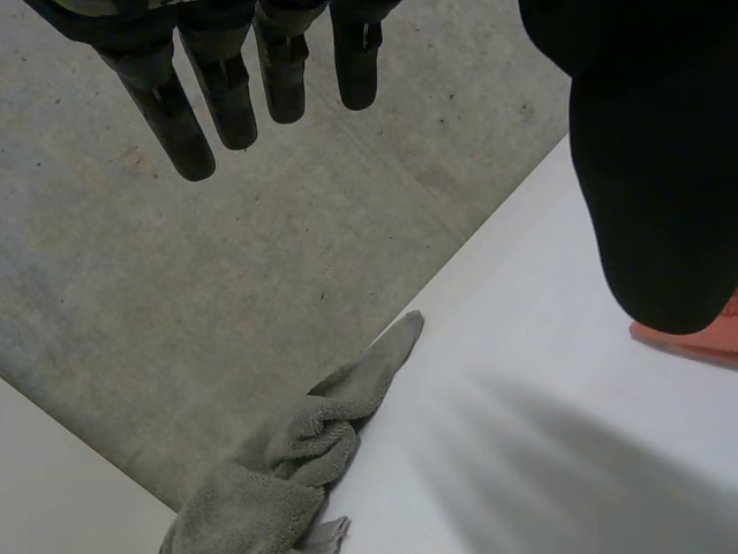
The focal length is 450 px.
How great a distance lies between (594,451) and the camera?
0.726 feet

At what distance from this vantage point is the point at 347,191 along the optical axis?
25.51 inches

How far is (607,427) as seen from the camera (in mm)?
226

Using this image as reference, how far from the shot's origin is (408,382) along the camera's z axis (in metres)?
0.447

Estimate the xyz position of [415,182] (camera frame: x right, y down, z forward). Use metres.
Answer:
(0.067, -0.144, 0.665)

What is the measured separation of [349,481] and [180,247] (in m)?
0.396

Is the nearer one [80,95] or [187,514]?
[187,514]

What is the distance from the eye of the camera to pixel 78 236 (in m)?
0.588

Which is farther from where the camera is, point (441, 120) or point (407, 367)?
point (441, 120)

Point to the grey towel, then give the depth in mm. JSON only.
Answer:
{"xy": [288, 463], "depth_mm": 399}

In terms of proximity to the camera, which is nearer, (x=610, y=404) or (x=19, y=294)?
(x=610, y=404)

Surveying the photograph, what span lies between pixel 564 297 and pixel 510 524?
0.181 metres

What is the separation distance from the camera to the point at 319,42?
628 mm

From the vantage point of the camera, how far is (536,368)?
30.5 cm

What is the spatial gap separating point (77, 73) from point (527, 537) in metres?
0.695

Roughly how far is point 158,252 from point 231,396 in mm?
222

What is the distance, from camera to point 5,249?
573mm

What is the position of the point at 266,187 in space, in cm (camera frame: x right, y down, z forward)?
(-14.3, -12.9, 62.7)

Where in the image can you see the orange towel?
(705,337)
